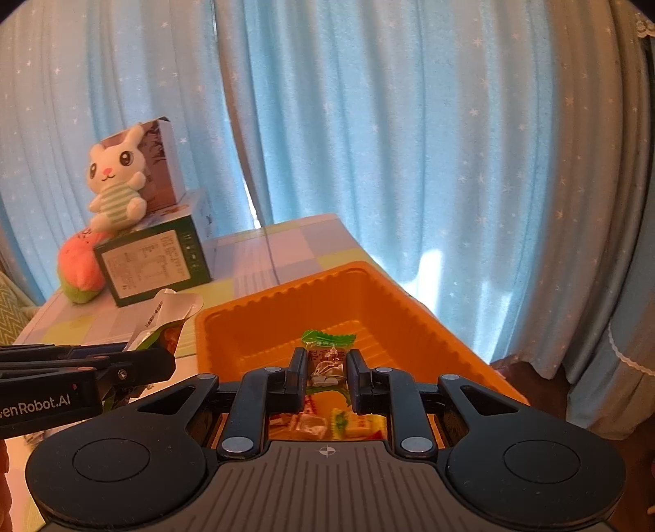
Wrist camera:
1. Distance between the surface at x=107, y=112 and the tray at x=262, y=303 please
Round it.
33 inches
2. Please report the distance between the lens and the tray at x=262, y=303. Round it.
13 inches
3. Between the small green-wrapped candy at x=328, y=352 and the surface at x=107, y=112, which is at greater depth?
The surface at x=107, y=112
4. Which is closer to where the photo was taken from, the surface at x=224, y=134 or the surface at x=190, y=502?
The surface at x=190, y=502
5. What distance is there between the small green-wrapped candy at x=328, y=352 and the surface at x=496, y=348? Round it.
43 inches
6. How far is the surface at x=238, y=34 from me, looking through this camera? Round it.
20 inches
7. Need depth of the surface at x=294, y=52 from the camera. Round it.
23 inches
